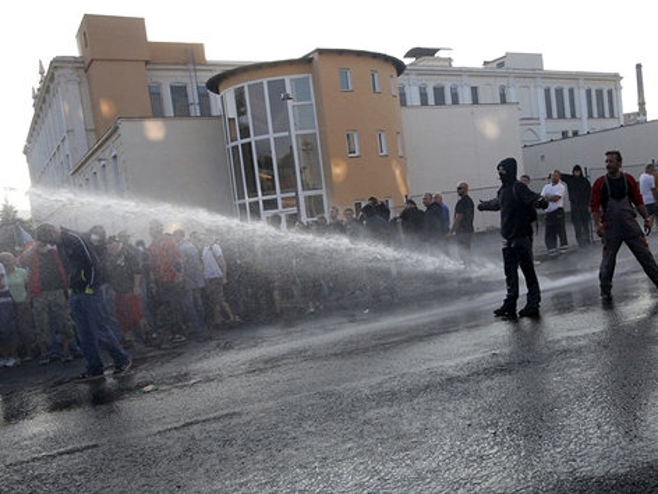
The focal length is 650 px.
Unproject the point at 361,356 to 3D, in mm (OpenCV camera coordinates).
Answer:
(353, 1170, 6961)

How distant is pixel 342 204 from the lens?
27.3m

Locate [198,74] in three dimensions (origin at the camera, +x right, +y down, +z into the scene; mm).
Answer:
(-9651, -12809, 49221)

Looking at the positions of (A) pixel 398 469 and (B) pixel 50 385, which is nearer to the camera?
(A) pixel 398 469

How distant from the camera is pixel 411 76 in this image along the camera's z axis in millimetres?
55834

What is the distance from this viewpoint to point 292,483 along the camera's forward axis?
3.79 meters

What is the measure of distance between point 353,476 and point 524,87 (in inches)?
2456

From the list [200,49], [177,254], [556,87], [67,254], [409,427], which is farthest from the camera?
[556,87]

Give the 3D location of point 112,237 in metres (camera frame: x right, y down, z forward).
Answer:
(-3.61, -0.15, 11.15)

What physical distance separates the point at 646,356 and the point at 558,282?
5764 mm

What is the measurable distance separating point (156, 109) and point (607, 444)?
47.2 metres

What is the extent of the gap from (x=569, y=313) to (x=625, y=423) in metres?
3.93

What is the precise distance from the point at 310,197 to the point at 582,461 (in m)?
24.0

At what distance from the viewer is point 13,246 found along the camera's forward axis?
12.6 m

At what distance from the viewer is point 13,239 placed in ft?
41.6

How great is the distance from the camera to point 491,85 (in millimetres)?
59565

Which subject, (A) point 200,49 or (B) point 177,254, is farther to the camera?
(A) point 200,49

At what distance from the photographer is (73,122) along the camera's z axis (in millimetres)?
43706

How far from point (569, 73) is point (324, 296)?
5763cm

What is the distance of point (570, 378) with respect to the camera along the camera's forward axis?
16.3 ft

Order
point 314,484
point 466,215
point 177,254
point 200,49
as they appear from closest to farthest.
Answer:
1. point 314,484
2. point 177,254
3. point 466,215
4. point 200,49

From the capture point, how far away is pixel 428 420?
4.48 meters

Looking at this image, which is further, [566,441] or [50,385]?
[50,385]
